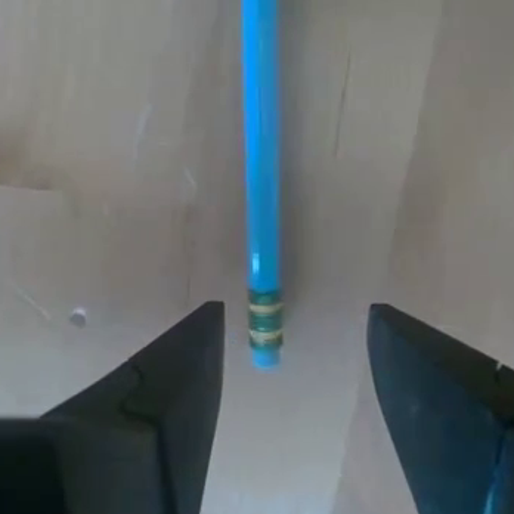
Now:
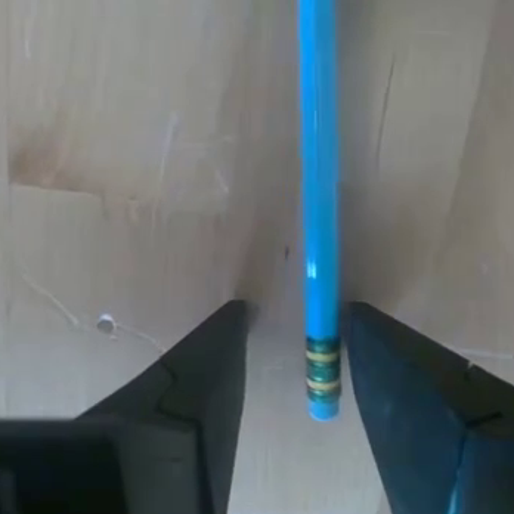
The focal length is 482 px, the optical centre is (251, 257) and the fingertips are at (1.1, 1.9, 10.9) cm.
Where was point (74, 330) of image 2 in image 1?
[46, 324]
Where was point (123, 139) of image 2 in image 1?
[92, 142]
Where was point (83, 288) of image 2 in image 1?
[54, 285]
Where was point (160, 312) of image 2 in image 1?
[130, 305]
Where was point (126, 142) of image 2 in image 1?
[95, 145]
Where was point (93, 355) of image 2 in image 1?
[66, 349]
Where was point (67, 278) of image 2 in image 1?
[39, 276]
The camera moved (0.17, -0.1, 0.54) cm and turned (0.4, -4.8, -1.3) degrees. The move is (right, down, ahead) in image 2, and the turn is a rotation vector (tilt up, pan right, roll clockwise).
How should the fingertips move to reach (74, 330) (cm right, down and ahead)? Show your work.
Match in image 1: (46, 324)
Lens distortion: small
Without the rotation = (46, 324) rotated by (-0.4, 4.8, 1.3) degrees = (91, 321)
Shift in x = 91 - 74 = 17 px
Pixels from centre = 91 - 251 = -160 px
Depth = (focal length · move right - pixels from centre · move ahead) / shift = (482 · 0.17 - (-160) · 0.54) / 17 = (81.94 - (-86.4)) / 17 = 168.34 / 17 = 9.9 cm
Right of the camera = (x - centre x) · depth / focal length = (74 - 251) · 9.9 / 482 = -3.6 cm
Down from the camera = (y - centre y) · depth / focal length = (330 - 257) · 9.9 / 482 = 1.5 cm
From the fingertips = (right, down, depth) - fingertips = (-3.6, 1.5, 9.9) - (1.1, 1.9, 10.9) = (-4.7, -0.4, -1.0) cm
Between the fingers? maybe
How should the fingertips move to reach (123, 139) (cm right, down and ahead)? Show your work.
Match in image 1: (92, 142)
Lens distortion: small
Without the rotation = (92, 142) rotated by (-0.4, 4.8, 1.3) degrees = (138, 145)
Shift in x = 138 - 123 = 15 px
Pixels from centre = 138 - 251 = -113 px
Depth = (focal length · move right - pixels from centre · move ahead) / shift = (482 · 0.17 - (-113) · 0.54) / 15 = (81.94 - (-61.02)) / 15 = 142.96 / 15 = 9.5 cm
Right of the camera = (x - centre x) · depth / focal length = (123 - 251) · 9.5 / 482 = -2.5 cm
Down from the camera = (y - centre y) · depth / focal length = (139 - 257) · 9.5 / 482 = -2.3 cm
From the fingertips = (right, down, depth) - fingertips = (-2.5, -2.3, 9.5) - (1.1, 1.9, 10.9) = (-3.6, -4.2, -1.4) cm
Between the fingers? no
